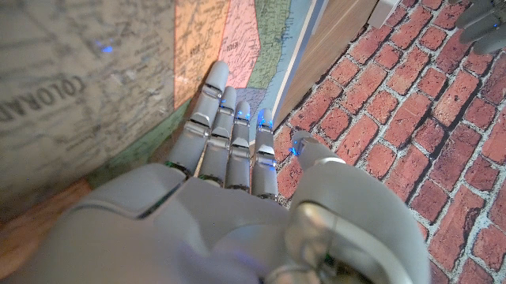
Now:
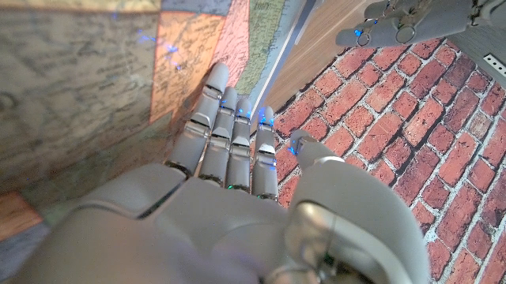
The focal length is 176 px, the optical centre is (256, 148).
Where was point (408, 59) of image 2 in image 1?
[430, 33]
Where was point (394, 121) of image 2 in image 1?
[421, 102]
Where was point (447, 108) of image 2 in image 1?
[483, 79]
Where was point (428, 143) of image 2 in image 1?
[464, 121]
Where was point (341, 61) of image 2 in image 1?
[356, 48]
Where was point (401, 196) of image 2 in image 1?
[439, 181]
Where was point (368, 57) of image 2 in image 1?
[384, 38]
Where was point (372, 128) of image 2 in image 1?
[397, 112]
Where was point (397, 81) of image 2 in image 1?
[420, 58]
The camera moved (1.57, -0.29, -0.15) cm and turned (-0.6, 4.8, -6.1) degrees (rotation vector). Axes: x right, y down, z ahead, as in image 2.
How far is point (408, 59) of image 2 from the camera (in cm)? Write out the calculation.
Match in image 1: (430, 33)
Lens distortion: small, but non-square pixels can throw off triangulation
Estimated depth ≈ 60.5 cm
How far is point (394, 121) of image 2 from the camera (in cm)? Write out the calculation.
Match in image 1: (421, 102)
Lens distortion: small
Corrected for the turn = (421, 102) rotated by (0.6, -4.8, 6.1) degrees = (399, 119)
Parallax in x = 399 - 394 = 5 px, too small to triangulate
Estimated depth ≈ 52.7 cm
